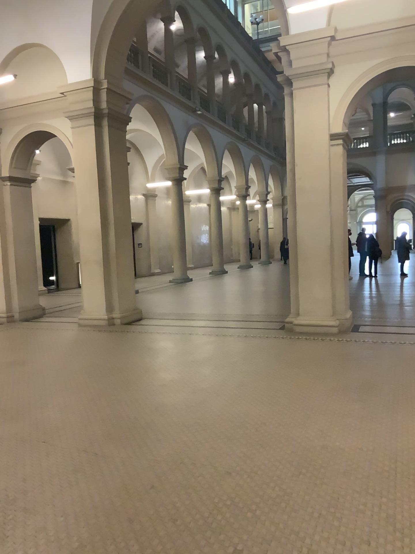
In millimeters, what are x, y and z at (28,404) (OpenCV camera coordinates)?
(-1759, 1317, 4523)

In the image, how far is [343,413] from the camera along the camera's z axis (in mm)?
4004

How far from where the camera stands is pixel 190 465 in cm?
319

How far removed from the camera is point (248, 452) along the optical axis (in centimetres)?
335

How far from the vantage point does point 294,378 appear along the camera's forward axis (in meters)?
4.98

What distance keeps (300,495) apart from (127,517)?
1031mm

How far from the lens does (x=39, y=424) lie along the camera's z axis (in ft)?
13.3

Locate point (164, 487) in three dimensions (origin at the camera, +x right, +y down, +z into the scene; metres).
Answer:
(-0.27, 1.38, 2.93)

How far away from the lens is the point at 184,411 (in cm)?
420

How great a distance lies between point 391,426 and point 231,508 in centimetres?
169

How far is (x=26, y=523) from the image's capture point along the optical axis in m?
2.60

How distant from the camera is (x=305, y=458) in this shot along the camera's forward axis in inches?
127

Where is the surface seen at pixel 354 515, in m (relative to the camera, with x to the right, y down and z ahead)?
(0.83, 1.37, 2.57)

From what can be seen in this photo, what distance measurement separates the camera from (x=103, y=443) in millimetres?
3598
